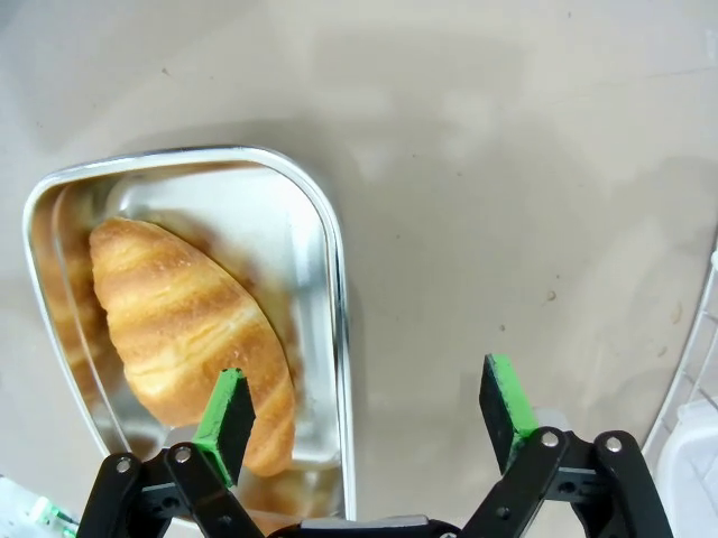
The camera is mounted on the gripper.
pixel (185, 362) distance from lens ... 148 millimeters
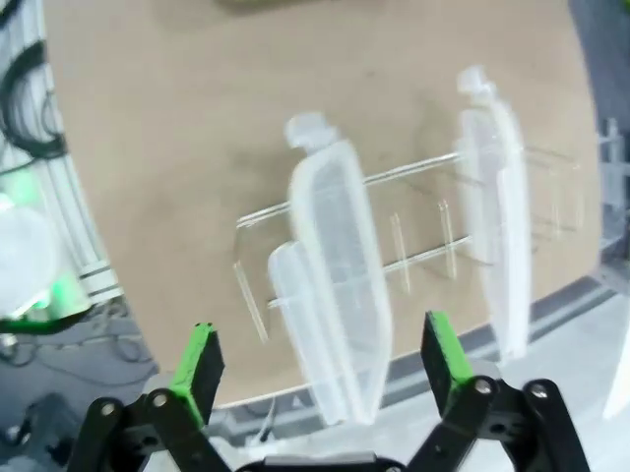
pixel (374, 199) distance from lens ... 337 millimeters
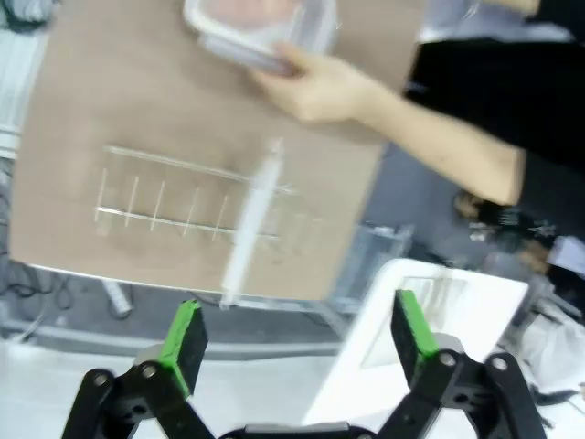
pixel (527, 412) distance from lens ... 64 millimeters
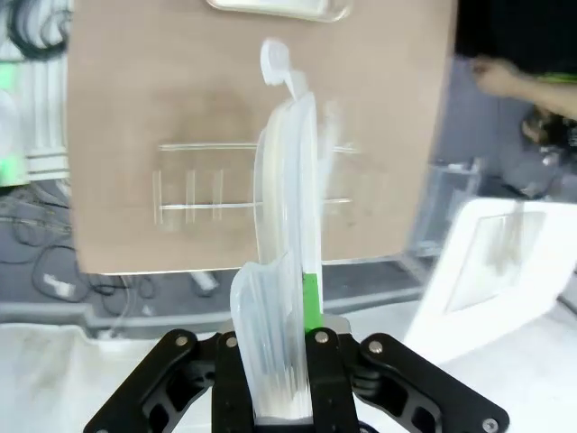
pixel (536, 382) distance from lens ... 991 millimeters
